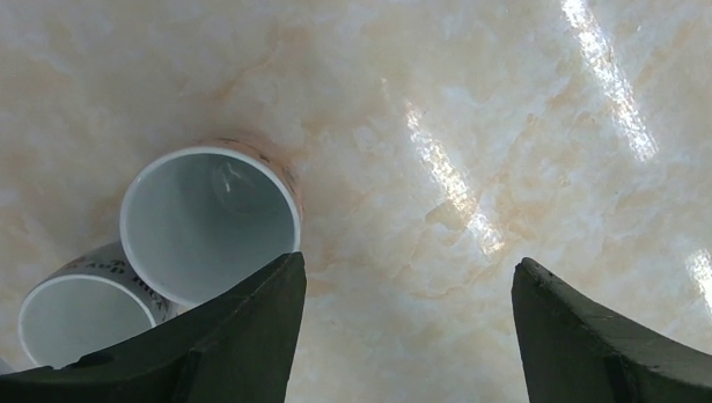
**So which is further, the spot at pixel (226, 145) or the spot at pixel (353, 22)?**
The spot at pixel (353, 22) is further away.

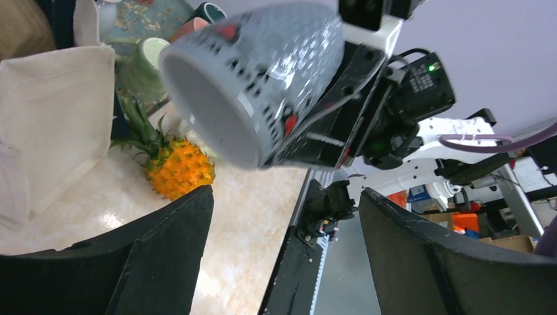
**So which is further, the spot at pixel (115, 256) or the spot at pixel (460, 164)?**
The spot at pixel (460, 164) is further away.

